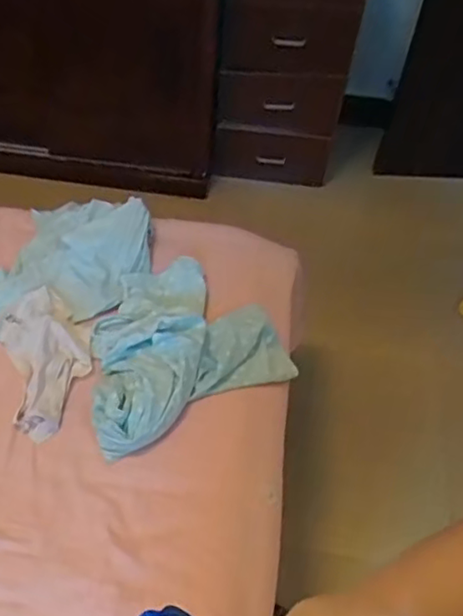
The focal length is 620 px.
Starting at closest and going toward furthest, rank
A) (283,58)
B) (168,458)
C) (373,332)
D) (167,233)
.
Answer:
(168,458), (167,233), (283,58), (373,332)

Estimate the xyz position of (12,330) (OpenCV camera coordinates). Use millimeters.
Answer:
(-377, 38, 1036)

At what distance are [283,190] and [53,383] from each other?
155.7 centimetres

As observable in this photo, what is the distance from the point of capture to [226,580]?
832mm

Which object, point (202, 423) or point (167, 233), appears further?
point (167, 233)

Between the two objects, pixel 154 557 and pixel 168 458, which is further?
pixel 168 458

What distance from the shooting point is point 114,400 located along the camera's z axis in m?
0.91

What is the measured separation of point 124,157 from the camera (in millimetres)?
2051

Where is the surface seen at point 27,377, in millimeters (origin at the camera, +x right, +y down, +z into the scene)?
(-337, 115, 995)

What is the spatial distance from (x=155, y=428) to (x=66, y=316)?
11.15 inches

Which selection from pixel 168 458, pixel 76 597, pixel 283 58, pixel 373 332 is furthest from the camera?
pixel 373 332

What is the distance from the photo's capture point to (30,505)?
0.86 m

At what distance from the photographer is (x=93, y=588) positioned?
785 mm

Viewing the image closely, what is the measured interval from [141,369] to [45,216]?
45.4cm

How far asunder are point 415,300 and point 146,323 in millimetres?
1190

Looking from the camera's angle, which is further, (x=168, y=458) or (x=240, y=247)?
(x=240, y=247)

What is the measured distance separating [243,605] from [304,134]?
161.3cm

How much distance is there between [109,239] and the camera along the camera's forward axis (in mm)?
1124

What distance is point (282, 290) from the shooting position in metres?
1.52

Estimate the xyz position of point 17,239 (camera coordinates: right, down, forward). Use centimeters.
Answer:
(-43.8, -14.1, 124.9)

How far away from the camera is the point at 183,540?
845mm

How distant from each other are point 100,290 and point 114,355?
0.15m

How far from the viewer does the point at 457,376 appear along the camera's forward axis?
1894 mm
